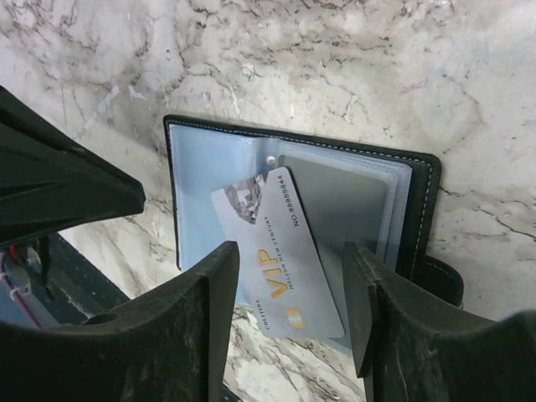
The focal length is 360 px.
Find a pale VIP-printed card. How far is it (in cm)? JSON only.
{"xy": [257, 204], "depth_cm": 17.8}
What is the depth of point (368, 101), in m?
0.148
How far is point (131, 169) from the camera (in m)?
0.256
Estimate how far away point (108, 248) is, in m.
0.306
